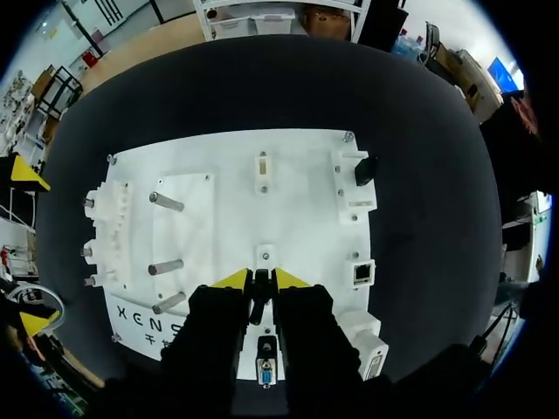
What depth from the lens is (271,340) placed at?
0.119 metres

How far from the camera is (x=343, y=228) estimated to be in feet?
0.485

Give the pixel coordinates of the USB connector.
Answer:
(259,297)

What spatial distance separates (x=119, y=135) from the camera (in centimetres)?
18.3

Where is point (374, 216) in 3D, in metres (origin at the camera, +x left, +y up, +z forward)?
(-0.098, -0.012, 0.153)

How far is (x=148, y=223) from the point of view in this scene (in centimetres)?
15.5

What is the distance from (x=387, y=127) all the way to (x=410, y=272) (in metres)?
0.165

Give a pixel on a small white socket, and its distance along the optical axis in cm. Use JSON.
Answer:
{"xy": [265, 254], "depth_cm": 14.7}

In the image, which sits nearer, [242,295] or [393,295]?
[242,295]

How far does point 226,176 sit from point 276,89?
11.9 centimetres

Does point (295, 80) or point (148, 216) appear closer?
point (148, 216)

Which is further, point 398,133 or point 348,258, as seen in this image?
point 398,133

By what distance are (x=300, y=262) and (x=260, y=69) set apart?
9.02 inches

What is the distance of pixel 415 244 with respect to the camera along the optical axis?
5.73 inches

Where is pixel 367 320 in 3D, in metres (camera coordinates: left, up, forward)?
(-0.080, -0.095, 0.112)

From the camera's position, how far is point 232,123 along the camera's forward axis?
0.576ft

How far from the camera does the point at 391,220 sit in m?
0.152

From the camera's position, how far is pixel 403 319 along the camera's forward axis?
0.130 m

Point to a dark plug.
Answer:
[266,368]

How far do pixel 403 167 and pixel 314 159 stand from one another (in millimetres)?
108
